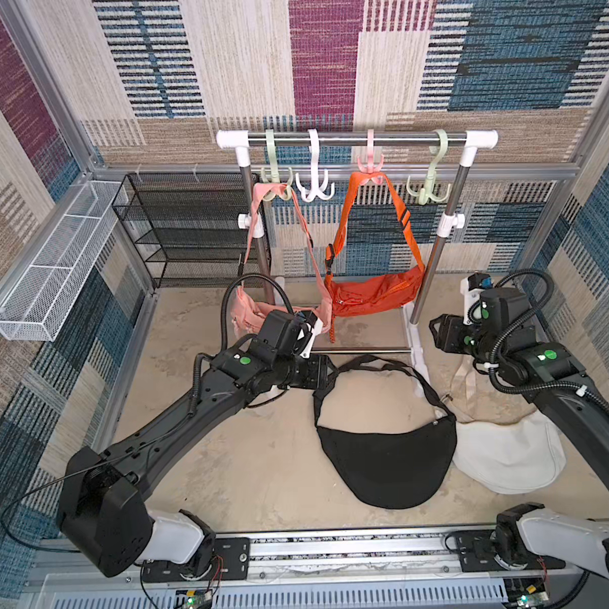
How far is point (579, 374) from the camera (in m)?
0.507
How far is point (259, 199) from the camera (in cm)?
70.1
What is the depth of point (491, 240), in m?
1.165
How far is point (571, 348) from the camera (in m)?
1.022
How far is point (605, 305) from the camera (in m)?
0.894
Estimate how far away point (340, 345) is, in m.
1.072
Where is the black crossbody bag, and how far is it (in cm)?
(394, 469), 82.9 cm
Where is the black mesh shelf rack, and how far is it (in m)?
(195, 218), 1.092 m
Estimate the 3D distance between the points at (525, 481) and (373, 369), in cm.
40.9
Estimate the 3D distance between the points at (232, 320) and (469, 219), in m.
0.728
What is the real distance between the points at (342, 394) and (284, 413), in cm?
15.3
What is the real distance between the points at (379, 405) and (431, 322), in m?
0.283
